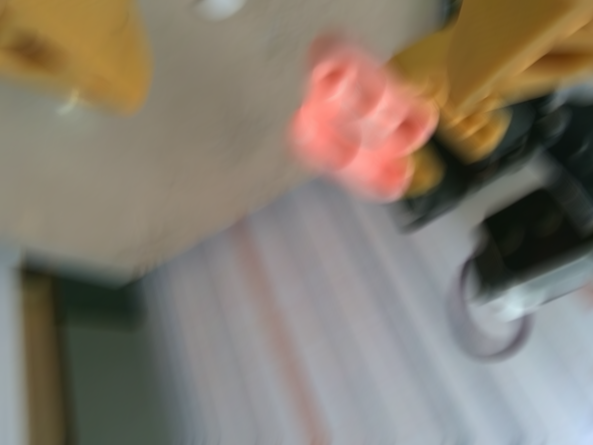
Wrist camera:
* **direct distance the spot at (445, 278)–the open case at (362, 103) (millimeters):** 594
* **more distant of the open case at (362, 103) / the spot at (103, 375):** spot at (103, 375)
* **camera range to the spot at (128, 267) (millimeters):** 747
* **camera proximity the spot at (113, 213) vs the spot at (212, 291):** spot at (113, 213)
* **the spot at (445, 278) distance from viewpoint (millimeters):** 658
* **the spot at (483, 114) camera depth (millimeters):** 155
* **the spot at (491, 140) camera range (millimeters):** 165
